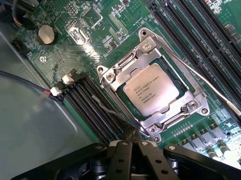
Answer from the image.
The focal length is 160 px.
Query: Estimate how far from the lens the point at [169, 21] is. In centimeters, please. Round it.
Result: Close to 14 centimeters.
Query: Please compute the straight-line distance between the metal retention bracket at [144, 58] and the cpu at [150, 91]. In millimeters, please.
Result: It's about 32 millimeters.
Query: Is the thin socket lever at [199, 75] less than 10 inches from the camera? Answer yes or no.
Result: Yes
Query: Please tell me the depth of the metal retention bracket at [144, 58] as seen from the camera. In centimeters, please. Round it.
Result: It's about 15 centimeters away.
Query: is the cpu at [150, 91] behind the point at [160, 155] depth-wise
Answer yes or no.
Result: Yes
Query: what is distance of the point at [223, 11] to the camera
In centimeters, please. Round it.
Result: It's about 13 centimeters away.
